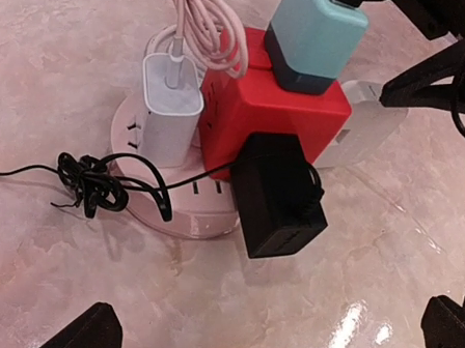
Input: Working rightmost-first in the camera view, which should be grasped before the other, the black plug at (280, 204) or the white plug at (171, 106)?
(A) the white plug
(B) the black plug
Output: B
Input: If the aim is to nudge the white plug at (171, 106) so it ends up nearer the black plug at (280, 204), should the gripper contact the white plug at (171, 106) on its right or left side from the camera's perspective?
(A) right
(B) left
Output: B
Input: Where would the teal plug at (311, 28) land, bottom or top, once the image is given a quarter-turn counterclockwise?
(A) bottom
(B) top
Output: B
